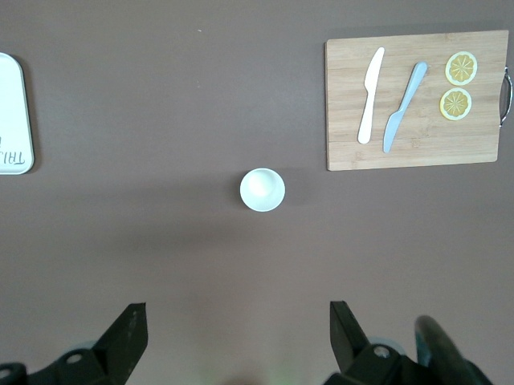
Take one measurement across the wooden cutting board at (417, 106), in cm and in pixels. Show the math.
Real span ≈ 23.8 cm
Endpoints: (414, 35), (421, 165)
Span in pixels = √((421 − 414)² + (165 − 35)²) = 130 px
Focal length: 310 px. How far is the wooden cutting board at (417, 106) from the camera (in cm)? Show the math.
Depth = focal length × real span ÷ span in pixels = 310 × 23.8 ÷ 130 = 56.8 cm
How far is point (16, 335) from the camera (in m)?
0.666
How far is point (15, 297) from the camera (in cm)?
65.1
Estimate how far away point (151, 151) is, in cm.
60.1
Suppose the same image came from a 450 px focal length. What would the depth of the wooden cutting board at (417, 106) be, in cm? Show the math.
Depth = focal length × real span ÷ span in pixels = 450 × 23.8 ÷ 130 = 82.4 cm
